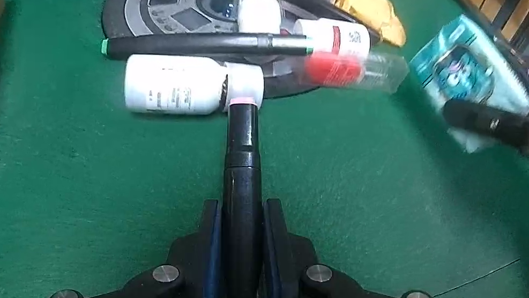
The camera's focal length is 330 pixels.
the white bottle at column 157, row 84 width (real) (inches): 1.3
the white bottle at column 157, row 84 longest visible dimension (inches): 3.0
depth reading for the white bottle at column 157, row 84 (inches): 6.7
